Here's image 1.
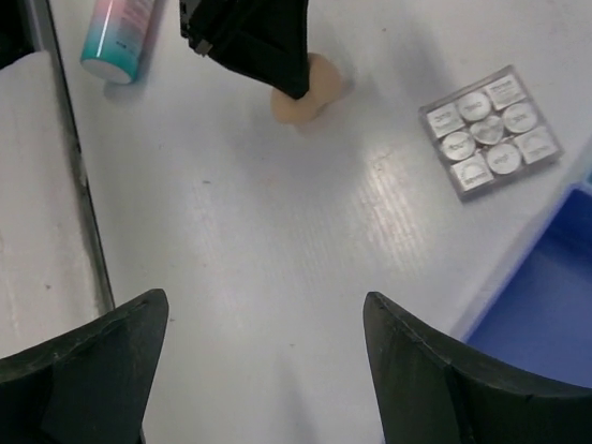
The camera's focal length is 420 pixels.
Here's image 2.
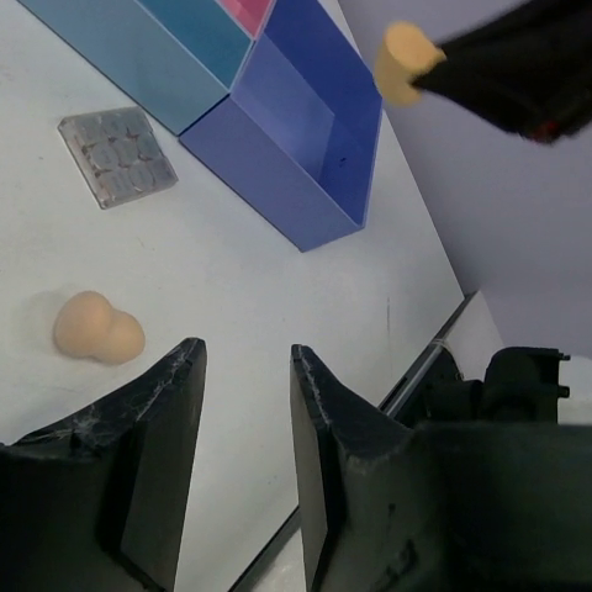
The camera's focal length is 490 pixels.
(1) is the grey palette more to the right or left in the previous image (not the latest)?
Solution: right
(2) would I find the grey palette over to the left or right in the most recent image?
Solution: left
